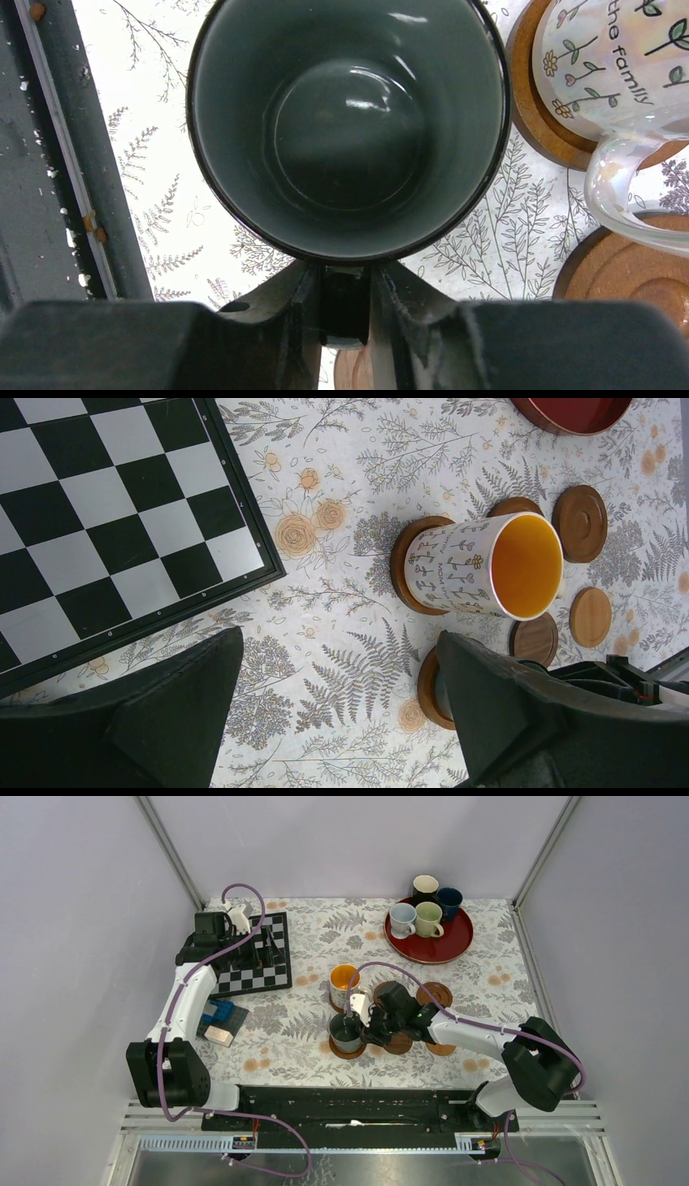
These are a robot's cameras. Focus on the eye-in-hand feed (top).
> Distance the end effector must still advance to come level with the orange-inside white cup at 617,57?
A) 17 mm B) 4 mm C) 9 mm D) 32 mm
D) 32 mm
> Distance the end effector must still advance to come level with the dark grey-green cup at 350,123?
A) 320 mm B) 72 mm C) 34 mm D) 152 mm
C) 34 mm
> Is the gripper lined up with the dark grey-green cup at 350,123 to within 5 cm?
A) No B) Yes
B) Yes
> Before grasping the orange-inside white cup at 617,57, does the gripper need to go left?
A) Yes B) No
B) No
